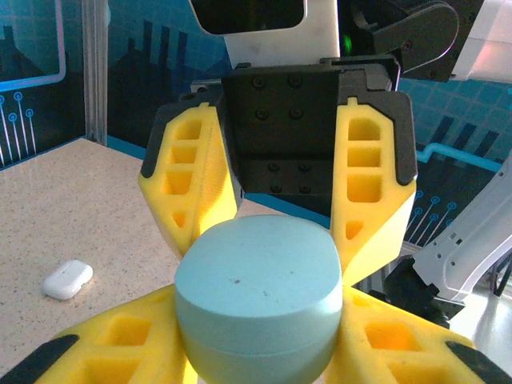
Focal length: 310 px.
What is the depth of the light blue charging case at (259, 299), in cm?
6.5
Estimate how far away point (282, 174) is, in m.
0.164
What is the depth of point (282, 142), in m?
0.154
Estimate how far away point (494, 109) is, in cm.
57.5
